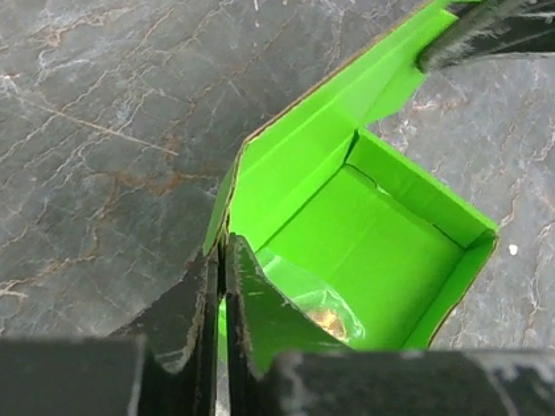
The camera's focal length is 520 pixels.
nearest to cam (the point at (371, 37)|the point at (119, 221)):
The point at (119, 221)
dist the point at (371, 37) to the point at (457, 103):
7.1 centimeters
lens-to-point at (457, 103) distance:
33.5 centimeters
true distance the point at (119, 221) to the point at (74, 54):
7.9 centimeters
